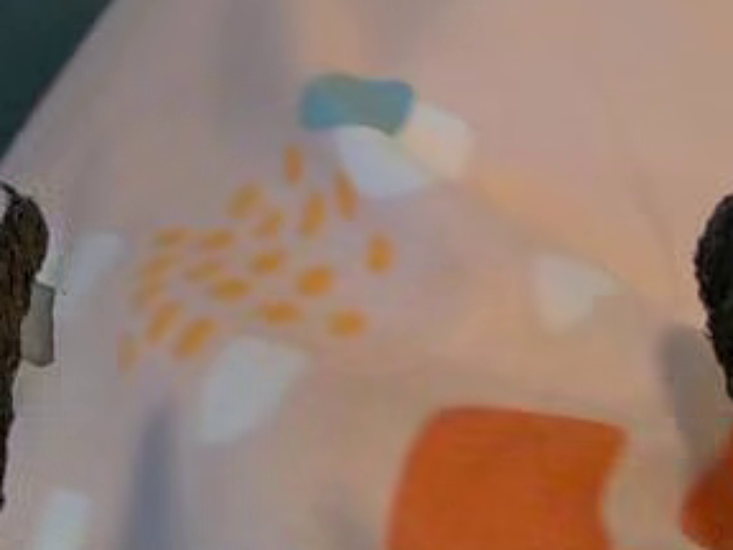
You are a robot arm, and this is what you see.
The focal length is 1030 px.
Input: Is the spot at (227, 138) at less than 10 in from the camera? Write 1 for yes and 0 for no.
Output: 1
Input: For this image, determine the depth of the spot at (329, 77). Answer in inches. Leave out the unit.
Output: 8.3
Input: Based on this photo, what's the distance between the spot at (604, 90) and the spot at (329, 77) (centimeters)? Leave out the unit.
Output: 5.7
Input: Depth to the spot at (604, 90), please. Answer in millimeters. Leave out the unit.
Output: 183
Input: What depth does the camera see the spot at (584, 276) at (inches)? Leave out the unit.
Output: 5.8
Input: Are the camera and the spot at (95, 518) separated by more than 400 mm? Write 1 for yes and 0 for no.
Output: 0
